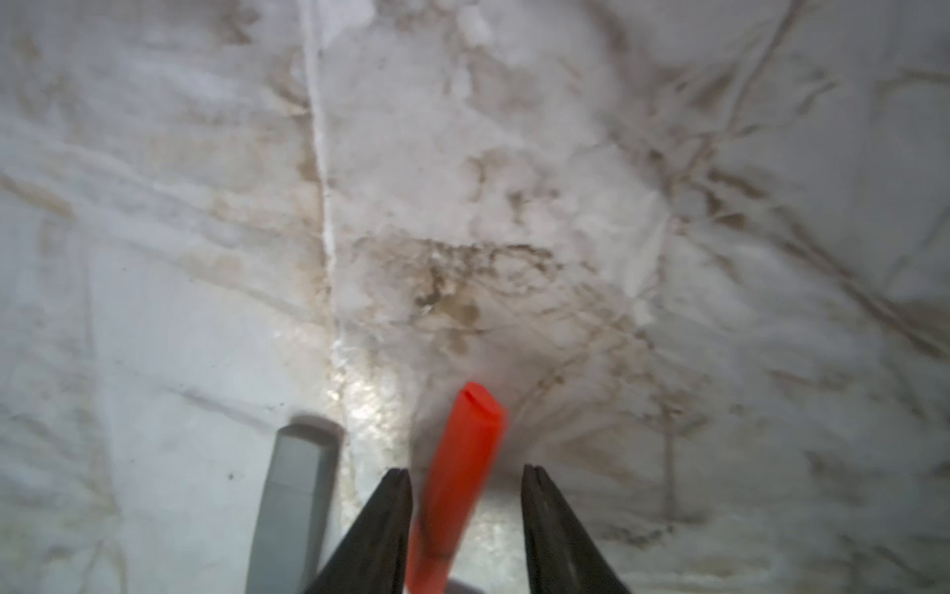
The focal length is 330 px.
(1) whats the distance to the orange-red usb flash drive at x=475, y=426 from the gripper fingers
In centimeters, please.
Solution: 1.7cm
